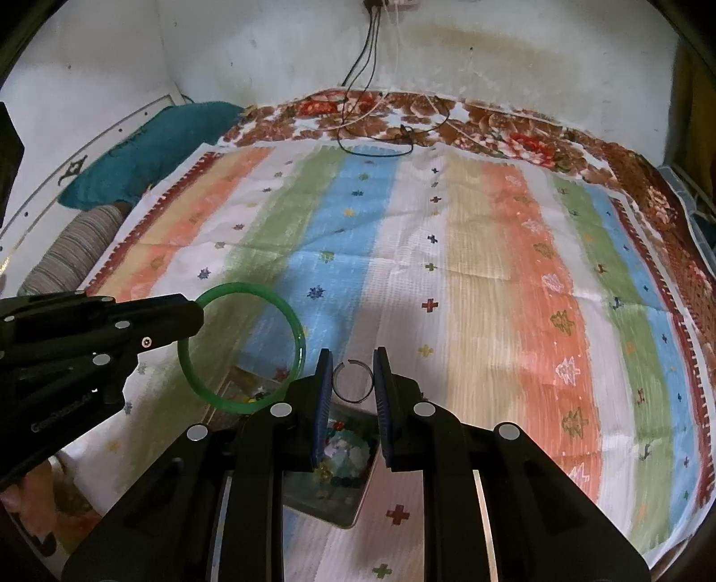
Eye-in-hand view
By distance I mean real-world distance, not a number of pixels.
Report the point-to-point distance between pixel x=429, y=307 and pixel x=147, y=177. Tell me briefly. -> The distance separating pixel x=429, y=307 and pixel x=147, y=177 is roughly 31.2 inches.
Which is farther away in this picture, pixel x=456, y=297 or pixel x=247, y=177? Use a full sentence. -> Between pixel x=247, y=177 and pixel x=456, y=297, the one that lies farther from the camera is pixel x=247, y=177.
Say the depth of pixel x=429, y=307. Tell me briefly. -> The range from the camera to pixel x=429, y=307 is 12.4 inches.
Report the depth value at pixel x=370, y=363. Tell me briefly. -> The range from the camera to pixel x=370, y=363 is 11.0 inches.
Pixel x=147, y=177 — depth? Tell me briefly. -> The depth at pixel x=147, y=177 is 21.8 inches.
